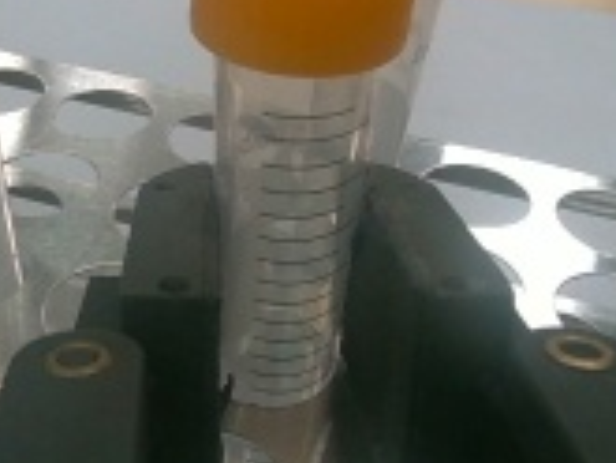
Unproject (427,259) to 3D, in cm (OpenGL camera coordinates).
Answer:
(1.1, -0.3, -8.1)

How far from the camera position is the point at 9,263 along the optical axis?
0.105 metres

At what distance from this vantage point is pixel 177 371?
7.4 cm

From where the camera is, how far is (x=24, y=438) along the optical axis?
0.196 ft

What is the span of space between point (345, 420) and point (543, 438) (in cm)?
2.9

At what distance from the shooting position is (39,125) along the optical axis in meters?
0.149

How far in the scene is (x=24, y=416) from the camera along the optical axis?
0.062 meters

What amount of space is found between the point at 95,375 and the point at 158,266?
14 millimetres

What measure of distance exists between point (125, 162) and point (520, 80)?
0.225 metres

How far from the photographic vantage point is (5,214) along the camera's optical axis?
111mm

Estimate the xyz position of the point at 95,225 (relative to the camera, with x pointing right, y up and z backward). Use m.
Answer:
(-0.033, 0.001, -0.124)

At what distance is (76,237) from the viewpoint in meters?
0.119

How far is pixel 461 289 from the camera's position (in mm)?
77

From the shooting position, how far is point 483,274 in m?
0.079

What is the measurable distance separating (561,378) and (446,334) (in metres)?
0.011

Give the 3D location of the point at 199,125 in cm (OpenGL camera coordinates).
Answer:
(-2.2, 2.1, -16.1)
